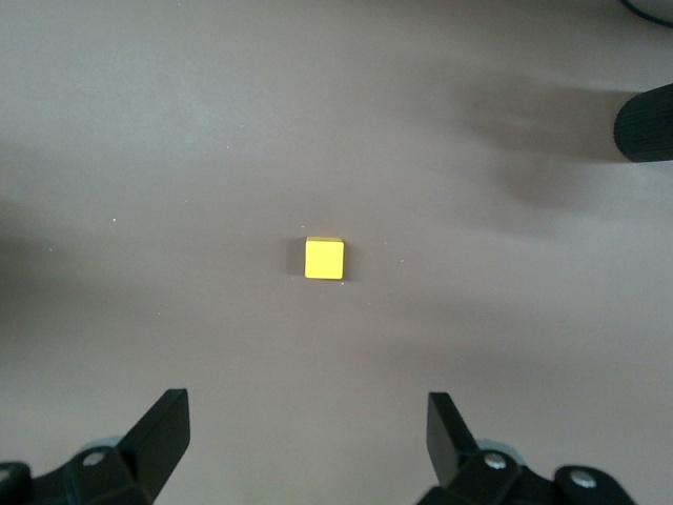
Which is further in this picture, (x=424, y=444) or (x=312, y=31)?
(x=424, y=444)

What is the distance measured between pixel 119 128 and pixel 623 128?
27.00 inches

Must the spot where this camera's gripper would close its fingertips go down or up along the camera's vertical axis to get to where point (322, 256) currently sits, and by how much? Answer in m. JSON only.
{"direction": "up", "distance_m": 0.057}

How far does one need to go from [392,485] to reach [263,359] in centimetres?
29.6

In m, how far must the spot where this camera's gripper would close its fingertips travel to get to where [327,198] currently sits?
0.433

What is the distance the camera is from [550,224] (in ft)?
1.923

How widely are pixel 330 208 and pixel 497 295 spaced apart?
278mm

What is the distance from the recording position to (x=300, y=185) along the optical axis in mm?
570

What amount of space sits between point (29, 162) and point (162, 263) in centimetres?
22.5

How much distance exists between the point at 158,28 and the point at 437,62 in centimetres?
37.5

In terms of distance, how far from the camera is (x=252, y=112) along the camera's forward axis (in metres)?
0.553

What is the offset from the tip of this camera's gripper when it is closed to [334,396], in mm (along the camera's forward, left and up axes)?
(459, -4, -158)

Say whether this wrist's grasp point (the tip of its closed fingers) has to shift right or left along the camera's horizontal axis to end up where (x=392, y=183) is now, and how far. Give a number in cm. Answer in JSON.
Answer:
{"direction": "right", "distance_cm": 8.6}

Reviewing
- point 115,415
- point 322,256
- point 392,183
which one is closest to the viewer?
point 322,256

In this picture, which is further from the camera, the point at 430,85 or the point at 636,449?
the point at 636,449

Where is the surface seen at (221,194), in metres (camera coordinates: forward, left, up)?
(0.569, 0.165, 0.084)

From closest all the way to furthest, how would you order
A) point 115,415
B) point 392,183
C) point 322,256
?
1. point 322,256
2. point 392,183
3. point 115,415

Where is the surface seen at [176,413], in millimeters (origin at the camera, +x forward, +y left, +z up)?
(138, 56, -55)

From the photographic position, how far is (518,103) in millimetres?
558

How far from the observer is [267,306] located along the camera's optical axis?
59.8cm

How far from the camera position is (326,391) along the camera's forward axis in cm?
62.2

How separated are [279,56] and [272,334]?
38.9cm

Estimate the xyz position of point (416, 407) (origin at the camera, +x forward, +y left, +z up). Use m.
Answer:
(0.629, -0.120, -0.238)

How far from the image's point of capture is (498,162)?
1.871 ft

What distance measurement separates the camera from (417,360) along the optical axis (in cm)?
61.6

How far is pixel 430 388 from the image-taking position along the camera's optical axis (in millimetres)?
624

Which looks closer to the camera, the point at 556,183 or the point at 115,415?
the point at 556,183
